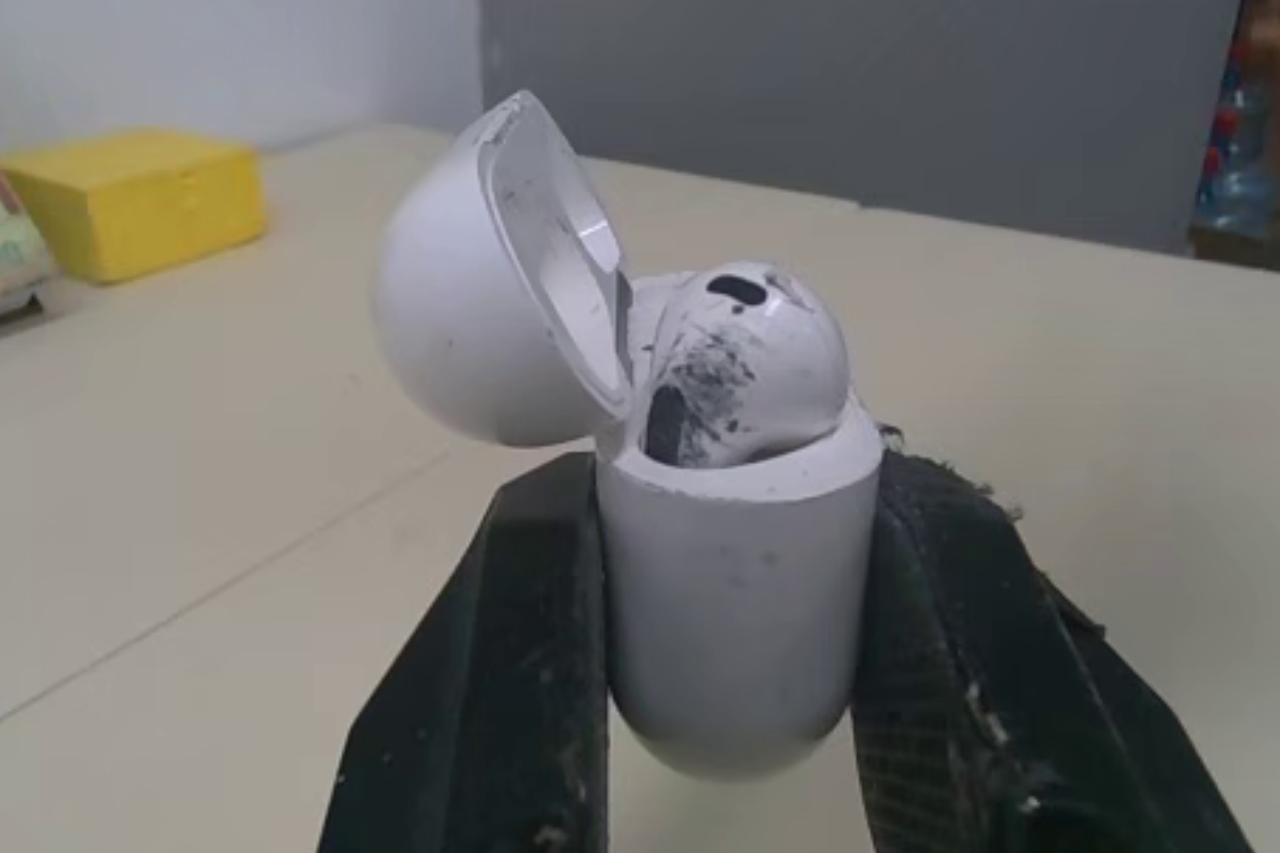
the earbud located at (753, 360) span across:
13 mm.
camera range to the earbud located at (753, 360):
73 mm.
